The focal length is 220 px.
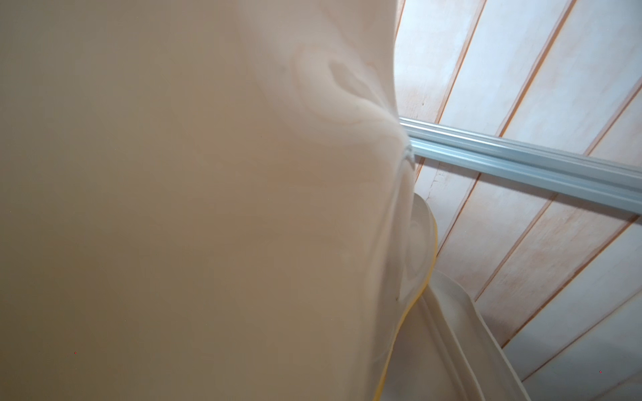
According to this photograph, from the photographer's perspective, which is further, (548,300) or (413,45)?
(548,300)

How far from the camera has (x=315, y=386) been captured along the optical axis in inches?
2.60

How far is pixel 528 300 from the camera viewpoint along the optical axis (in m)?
0.311

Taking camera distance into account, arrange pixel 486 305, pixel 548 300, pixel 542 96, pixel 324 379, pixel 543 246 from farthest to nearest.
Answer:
pixel 486 305 → pixel 548 300 → pixel 543 246 → pixel 542 96 → pixel 324 379

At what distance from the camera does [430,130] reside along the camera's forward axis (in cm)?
26.2

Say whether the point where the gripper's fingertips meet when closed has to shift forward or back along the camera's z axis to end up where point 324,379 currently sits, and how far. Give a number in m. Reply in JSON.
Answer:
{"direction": "back", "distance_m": 0.034}

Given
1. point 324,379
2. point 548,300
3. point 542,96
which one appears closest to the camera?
point 324,379

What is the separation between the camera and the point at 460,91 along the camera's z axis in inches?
10.31

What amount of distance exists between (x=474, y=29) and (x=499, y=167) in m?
0.138

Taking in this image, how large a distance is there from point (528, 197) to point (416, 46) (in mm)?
213

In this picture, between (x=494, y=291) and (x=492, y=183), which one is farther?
(x=494, y=291)

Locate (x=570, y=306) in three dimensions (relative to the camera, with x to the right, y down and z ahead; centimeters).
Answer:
(33.7, 13.0, 28.8)

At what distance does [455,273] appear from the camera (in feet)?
1.143

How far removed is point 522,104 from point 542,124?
29 millimetres

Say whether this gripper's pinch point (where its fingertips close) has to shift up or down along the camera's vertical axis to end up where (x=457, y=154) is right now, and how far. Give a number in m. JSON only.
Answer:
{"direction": "up", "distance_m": 0.096}

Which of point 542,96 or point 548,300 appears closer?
point 542,96

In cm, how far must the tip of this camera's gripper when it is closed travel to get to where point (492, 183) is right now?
30.1

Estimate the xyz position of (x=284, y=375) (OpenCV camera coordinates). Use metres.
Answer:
(-0.007, 0.046, 0.063)

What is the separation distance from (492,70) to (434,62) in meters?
0.058

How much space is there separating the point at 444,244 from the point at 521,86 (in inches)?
8.07

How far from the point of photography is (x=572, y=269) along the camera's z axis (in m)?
0.272

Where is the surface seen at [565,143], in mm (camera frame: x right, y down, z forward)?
(270, -53, 235)

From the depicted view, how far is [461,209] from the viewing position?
1.014 feet

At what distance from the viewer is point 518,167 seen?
22.8 centimetres

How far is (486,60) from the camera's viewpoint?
0.241m

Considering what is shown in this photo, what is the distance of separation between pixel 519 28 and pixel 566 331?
0.361 m

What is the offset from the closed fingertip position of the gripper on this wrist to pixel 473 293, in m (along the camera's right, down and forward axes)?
(0.256, 0.087, 0.252)
